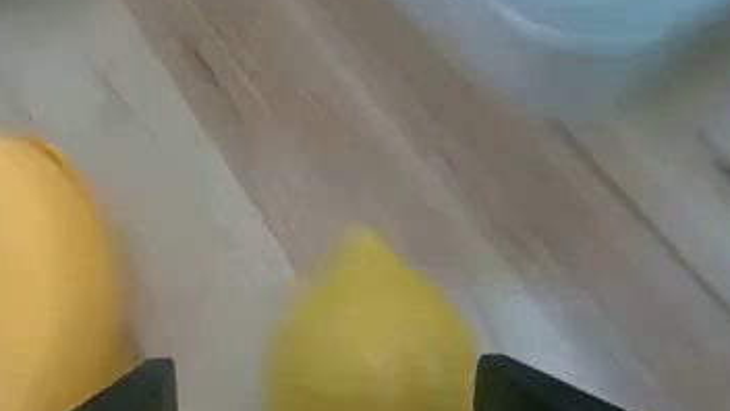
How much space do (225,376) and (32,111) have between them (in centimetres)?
10.6

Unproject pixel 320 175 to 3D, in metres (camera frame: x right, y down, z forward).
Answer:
(-0.013, -0.008, 0.184)

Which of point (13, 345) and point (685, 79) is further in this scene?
point (685, 79)

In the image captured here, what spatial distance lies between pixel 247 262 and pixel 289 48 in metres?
0.068

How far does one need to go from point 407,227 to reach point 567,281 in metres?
0.040

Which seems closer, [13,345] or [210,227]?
[13,345]

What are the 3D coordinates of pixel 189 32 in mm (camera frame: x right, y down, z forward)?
(-55, -53, 208)

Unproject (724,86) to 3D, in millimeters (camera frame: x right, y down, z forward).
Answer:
(91, -30, 191)

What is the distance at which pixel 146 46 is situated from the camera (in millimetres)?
206

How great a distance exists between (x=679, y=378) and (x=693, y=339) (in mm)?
10

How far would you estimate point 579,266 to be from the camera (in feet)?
0.557

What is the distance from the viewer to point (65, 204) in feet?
0.505

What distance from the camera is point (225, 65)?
0.202 metres

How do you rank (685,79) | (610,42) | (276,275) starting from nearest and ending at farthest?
(610,42) < (276,275) < (685,79)

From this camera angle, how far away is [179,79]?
0.656 ft

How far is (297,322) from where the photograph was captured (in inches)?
5.08

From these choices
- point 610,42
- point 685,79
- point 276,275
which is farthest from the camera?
point 685,79

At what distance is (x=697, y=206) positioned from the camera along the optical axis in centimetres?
17.6

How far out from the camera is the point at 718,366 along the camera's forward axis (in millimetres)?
159

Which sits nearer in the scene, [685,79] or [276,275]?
[276,275]

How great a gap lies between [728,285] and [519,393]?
98 millimetres

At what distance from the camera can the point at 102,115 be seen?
0.196m

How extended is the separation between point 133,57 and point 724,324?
0.570ft
